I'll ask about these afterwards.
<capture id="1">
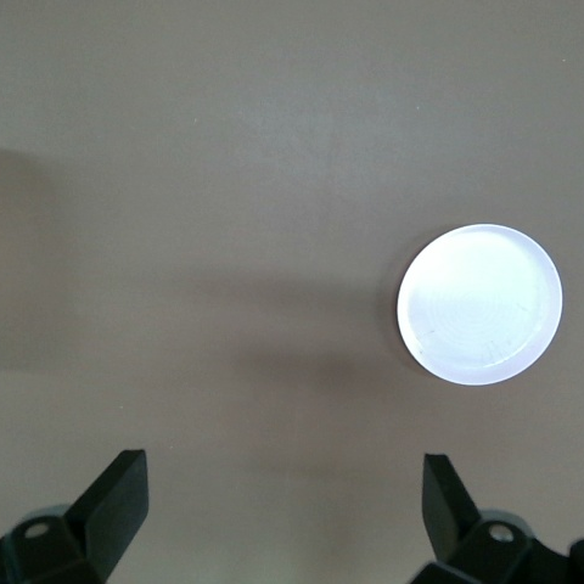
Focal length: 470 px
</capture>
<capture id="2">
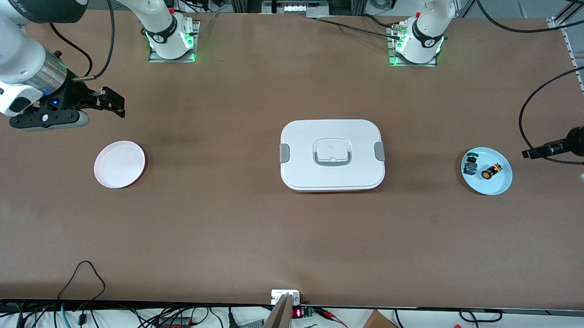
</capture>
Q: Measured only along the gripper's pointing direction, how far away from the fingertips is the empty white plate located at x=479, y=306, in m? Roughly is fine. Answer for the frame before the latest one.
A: About 0.38 m.
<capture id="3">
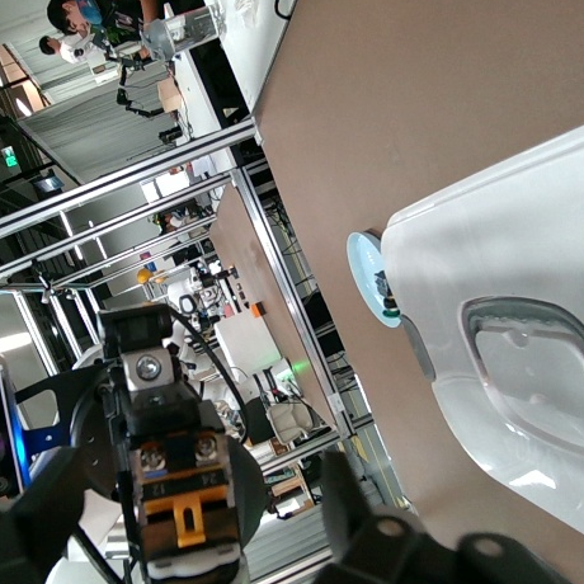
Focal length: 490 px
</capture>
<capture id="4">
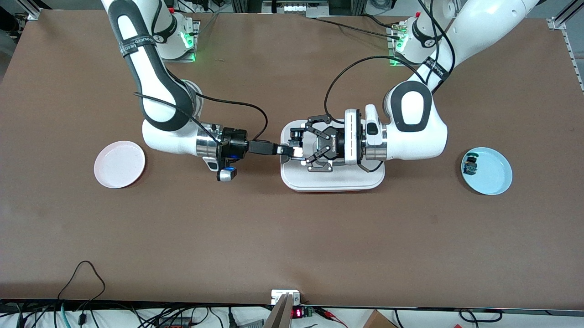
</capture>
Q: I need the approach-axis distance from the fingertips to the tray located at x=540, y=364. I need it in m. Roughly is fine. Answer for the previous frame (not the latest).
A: Approximately 0.11 m.
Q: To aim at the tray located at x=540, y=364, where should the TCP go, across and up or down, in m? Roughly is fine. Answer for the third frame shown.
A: Slide 0.18 m to the right and 0.00 m up.
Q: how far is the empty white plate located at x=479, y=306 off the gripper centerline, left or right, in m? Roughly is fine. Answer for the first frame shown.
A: Should be 0.20 m to the right.
